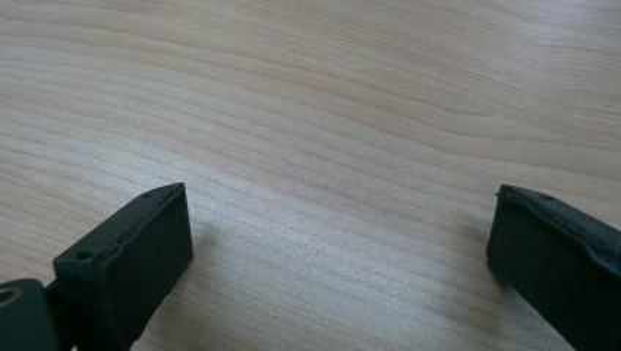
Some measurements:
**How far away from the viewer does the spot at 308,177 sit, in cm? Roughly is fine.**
It's about 11 centimetres away.

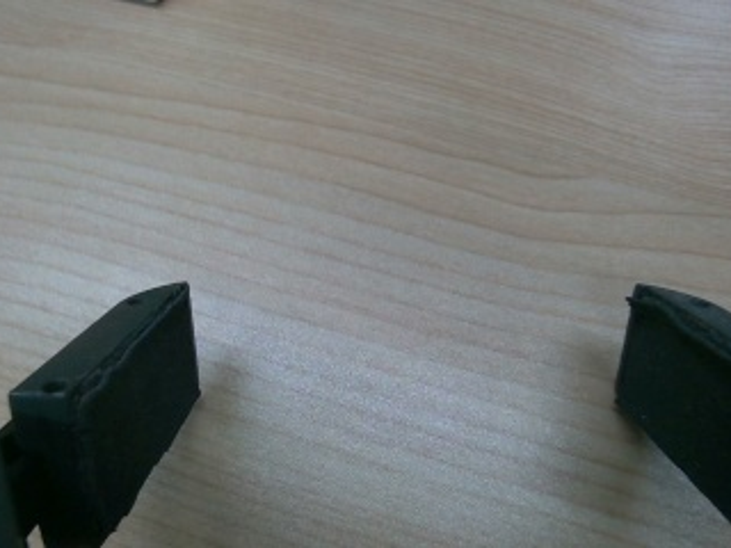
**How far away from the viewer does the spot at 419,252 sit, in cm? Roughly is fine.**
It's about 12 centimetres away.

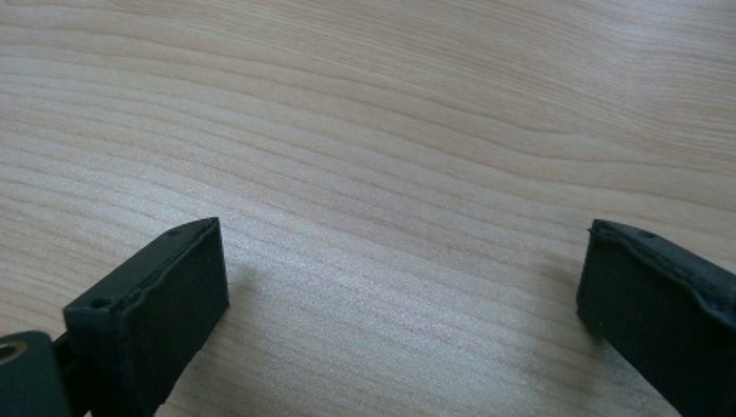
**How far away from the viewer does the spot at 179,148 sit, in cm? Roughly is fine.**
It's about 12 centimetres away.

